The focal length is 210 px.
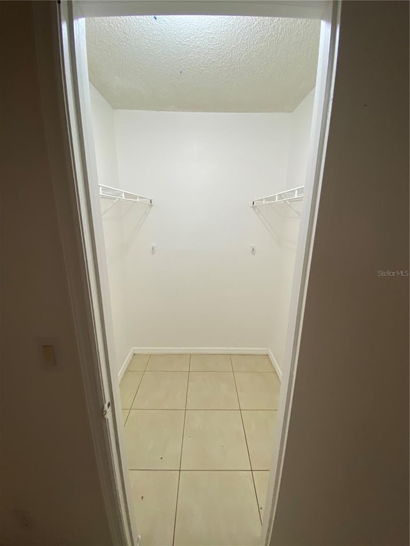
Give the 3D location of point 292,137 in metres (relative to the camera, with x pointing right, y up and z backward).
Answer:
(0.80, 1.24, -1.93)

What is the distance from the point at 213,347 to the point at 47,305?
2064 millimetres

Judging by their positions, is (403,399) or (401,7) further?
(403,399)

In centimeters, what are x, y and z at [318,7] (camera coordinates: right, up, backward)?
(28, 66, -53)

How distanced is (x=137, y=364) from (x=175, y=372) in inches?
17.4

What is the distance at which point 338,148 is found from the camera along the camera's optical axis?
55cm

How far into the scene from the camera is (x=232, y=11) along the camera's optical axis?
552mm

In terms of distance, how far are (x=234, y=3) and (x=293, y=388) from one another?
43.9 inches

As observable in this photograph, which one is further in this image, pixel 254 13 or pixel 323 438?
pixel 323 438

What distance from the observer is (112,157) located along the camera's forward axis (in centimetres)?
190

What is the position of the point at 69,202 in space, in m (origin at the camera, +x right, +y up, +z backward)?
(-0.36, 0.19, -0.56)

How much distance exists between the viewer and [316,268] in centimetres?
62

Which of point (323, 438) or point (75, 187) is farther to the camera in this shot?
point (323, 438)

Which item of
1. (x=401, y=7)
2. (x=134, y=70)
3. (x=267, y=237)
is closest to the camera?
(x=401, y=7)

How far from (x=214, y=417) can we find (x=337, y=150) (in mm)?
1893

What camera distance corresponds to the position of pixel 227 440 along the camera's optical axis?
1.52 metres

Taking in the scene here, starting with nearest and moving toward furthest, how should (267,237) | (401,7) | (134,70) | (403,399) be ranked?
1. (401,7)
2. (403,399)
3. (134,70)
4. (267,237)

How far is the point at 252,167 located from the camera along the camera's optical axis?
2043mm

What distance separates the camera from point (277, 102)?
68.2 inches

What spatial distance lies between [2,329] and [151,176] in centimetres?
179

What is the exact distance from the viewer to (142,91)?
1.59m

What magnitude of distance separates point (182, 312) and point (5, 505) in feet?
5.55

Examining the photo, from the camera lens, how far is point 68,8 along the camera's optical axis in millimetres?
503
